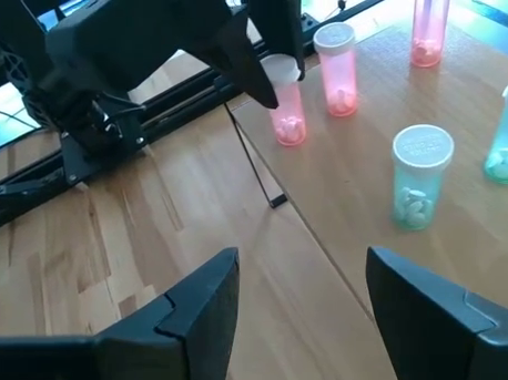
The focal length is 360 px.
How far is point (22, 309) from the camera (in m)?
0.42
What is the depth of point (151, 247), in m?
0.43
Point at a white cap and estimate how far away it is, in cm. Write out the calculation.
Location: (335, 37)
Edge pixels: (314, 38), (354, 38)
Size in pixels = 354 - 314 = 40 px
Real size ~ 2.5 cm
Depth = focal length * real size / size in pixels = 360 * 2.5 / 40 = 22.5 cm
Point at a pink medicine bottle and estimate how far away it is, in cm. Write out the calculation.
Location: (281, 67)
Edge pixels: (278, 54), (294, 145)
Size in pixels = sqrt((294 - 278)**2 + (145 - 54)**2) = 92 px
Real size ~ 6.4 cm
Depth = focal length * real size / size in pixels = 360 * 6.4 / 92 = 25.0 cm
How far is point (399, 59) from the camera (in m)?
0.29
